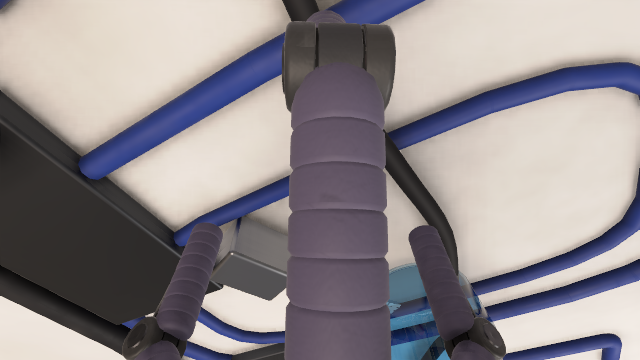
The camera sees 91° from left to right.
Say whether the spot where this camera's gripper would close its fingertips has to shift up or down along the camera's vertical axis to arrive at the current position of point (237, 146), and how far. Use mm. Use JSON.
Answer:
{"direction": "up", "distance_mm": 21}

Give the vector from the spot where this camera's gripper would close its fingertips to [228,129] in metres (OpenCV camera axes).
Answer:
(-0.051, -0.030, 0.045)

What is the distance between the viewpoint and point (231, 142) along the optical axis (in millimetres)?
182

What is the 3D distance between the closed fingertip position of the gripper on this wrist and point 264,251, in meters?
0.10

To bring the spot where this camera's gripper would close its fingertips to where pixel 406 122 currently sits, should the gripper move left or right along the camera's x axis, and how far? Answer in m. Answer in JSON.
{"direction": "right", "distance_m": 0.049}

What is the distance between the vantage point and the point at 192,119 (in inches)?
6.35

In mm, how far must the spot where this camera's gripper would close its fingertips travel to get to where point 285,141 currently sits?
59

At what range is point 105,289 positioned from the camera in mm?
246

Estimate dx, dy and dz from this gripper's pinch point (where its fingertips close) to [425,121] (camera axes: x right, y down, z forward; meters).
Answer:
(0.057, -0.033, 0.039)

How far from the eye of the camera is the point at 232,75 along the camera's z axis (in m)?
0.15

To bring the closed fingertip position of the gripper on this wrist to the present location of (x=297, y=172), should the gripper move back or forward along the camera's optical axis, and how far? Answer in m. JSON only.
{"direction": "back", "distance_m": 0.089}

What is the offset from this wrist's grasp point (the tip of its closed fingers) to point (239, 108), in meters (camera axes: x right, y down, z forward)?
(-0.042, -0.040, 0.037)

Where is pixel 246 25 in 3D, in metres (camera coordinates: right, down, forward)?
(-0.033, -0.070, 0.143)

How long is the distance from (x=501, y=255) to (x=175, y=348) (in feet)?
0.80

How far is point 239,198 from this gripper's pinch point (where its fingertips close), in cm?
9.3

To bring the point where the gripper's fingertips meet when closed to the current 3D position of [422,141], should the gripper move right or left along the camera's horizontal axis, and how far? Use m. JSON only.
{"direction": "right", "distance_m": 0.060}

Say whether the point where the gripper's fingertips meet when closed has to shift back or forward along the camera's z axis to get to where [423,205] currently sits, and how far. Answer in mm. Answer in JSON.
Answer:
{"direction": "forward", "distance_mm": 56}

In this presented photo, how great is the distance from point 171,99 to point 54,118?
0.07m

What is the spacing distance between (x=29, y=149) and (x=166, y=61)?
8.9 centimetres

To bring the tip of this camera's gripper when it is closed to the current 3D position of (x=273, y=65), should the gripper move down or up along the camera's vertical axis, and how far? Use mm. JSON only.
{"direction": "up", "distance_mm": 54}
